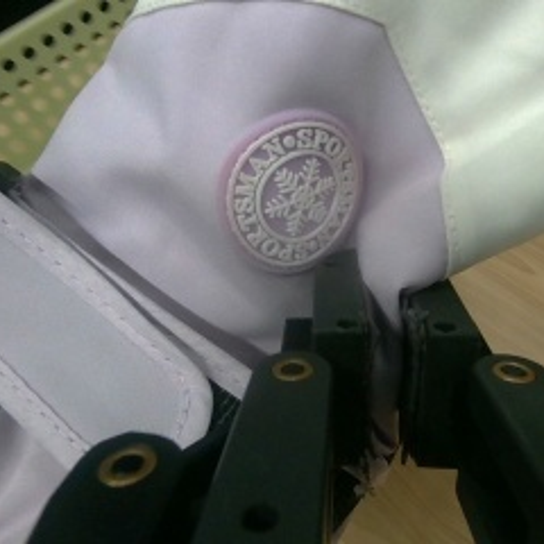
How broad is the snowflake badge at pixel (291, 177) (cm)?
That'd be about 2.9 cm.

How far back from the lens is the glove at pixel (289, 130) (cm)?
Roughly 8.4 cm.

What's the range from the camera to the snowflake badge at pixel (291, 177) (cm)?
About 8.9 cm from the camera.

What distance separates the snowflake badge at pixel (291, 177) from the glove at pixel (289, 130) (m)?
My estimate is 0.009 m.

